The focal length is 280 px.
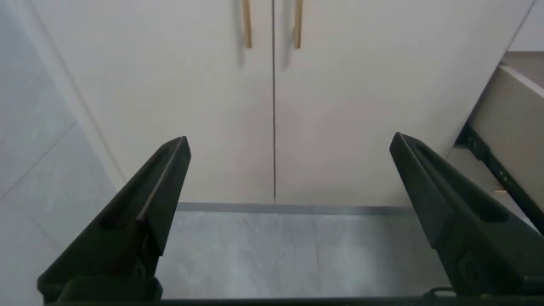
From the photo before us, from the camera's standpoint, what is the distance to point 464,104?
558 mm

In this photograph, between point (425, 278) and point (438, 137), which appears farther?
point (425, 278)

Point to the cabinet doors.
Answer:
(274, 86)

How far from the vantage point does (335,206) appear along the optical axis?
885 mm

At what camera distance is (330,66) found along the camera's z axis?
504mm

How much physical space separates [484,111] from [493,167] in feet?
0.372

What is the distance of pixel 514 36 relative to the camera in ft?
1.519

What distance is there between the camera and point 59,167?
0.540m

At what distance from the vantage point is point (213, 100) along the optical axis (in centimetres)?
55.6

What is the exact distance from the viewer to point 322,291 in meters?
0.743

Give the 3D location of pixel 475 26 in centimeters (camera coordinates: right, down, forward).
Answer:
(33.6, -21.5, 45.2)

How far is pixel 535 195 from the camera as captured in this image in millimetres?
448

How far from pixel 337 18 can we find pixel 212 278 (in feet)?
2.284

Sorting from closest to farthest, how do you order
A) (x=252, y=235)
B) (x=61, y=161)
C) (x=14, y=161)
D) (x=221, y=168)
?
(x=14, y=161), (x=61, y=161), (x=221, y=168), (x=252, y=235)

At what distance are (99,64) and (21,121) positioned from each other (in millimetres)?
157

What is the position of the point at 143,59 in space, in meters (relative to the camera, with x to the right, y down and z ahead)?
(-0.230, -0.176, 0.494)

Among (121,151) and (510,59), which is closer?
(510,59)

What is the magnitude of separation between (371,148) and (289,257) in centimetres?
39.6
